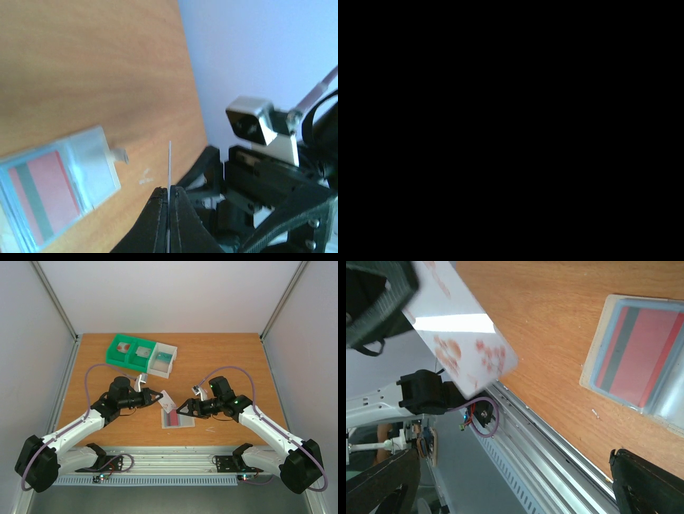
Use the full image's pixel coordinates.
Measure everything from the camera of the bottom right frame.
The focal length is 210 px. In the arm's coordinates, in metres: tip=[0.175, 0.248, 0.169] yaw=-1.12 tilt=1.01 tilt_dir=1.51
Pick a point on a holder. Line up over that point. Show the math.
Holder: at (642, 355)
Spot straight below the gripper: (655, 420)
Gap right in the image ≈ -0.011 m
Gap up in the image ≈ 0.060 m
Image right, in the arm's axes = (cos(yaw), sin(yaw)) = (cos(-1.12), sin(-1.12)) = (0.436, -0.900)
Image up, in the arm's axes = (-sin(yaw), cos(yaw)) = (0.900, 0.436)
Move = gap right * image right + gap up * image up = -0.011 * (0.436, -0.900) + 0.060 * (0.900, 0.436) = (0.049, 0.036) m
Goal = tip + move = (0.175, 0.248) + (0.049, 0.036) = (0.224, 0.284) m
Length of the move = sqrt(0.049^2 + 0.036^2) = 0.061 m
Lined up to begin with (within 0.02 m)? 0.061 >= 0.02, so no
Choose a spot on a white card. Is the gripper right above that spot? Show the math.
White card: at (467, 350)
Spot straight below the gripper: (655, 420)
Gap right in the image ≈ -0.033 m
Gap up in the image ≈ 0.053 m
Image right, in the arm's axes = (cos(yaw), sin(yaw)) = (cos(-1.12), sin(-1.12)) = (0.436, -0.900)
Image up, in the arm's axes = (-sin(yaw), cos(yaw)) = (0.900, 0.436)
Move = gap right * image right + gap up * image up = -0.033 * (0.436, -0.900) + 0.053 * (0.900, 0.436) = (0.033, 0.053) m
Goal = tip + move = (0.175, 0.248) + (0.033, 0.053) = (0.208, 0.301) m
Length of the move = sqrt(0.033^2 + 0.053^2) = 0.062 m
Lined up (within 0.02 m)? 0.062 >= 0.02, so no
